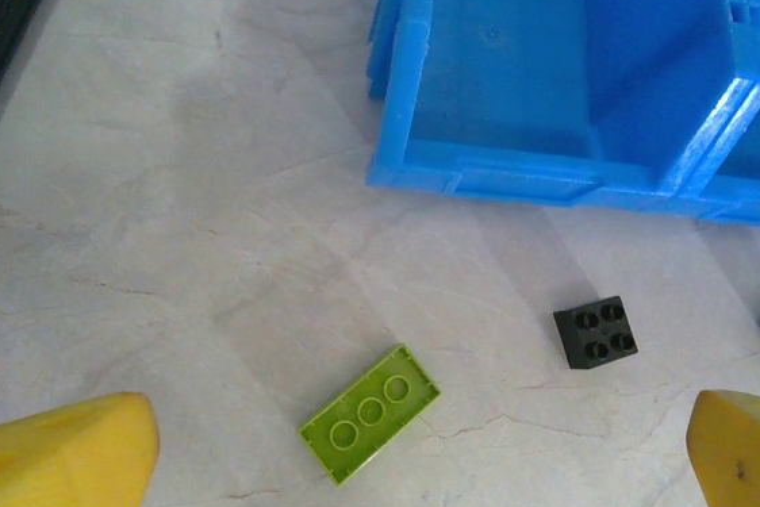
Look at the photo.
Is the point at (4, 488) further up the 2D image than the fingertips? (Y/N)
N.
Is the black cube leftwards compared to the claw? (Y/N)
N
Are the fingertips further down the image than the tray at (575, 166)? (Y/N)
Y.
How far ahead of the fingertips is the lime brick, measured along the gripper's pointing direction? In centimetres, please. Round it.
The lime brick is 12 cm ahead.
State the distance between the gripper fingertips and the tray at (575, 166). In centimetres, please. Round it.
Close to 19 cm.
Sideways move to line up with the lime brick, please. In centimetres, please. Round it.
From here, 2 cm left.
